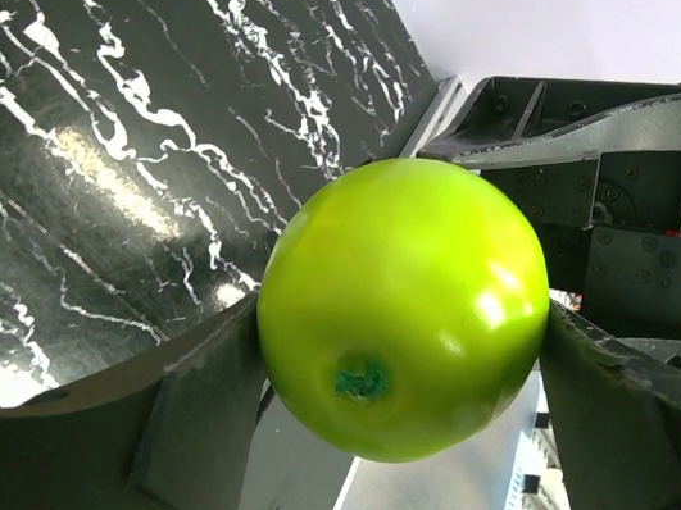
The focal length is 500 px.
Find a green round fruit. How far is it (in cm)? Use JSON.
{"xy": [404, 295], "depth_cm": 10.8}
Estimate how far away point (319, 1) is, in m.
0.540
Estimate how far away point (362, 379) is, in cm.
11.3
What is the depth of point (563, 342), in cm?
12.5
